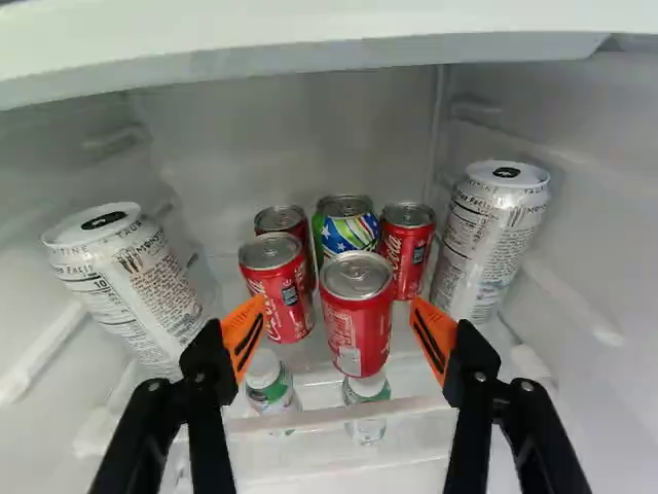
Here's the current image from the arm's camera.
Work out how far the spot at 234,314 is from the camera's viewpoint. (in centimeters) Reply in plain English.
The camera sees the spot at 234,314 at a depth of 15.9 cm.
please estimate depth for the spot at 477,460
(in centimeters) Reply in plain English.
From the viewpoint of this photo, the spot at 477,460 is 8.4 cm away.
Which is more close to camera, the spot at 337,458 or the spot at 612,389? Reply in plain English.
Of the spot at 337,458 and the spot at 612,389, the camera is closer to the spot at 612,389.
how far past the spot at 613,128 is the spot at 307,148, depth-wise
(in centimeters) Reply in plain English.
Along the depth axis, the spot at 307,148 lies beyond the spot at 613,128 by 21.8 cm.
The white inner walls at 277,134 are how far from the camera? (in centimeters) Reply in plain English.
From the lens, the white inner walls at 277,134 are about 34.1 cm away.
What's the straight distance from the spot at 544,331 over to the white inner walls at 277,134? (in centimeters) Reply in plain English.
The white inner walls at 277,134 lie at a distance from the spot at 544,331 of about 37.5 cm.
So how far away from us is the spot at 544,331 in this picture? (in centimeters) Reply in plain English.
From the lens, the spot at 544,331 is about 20.4 cm away.
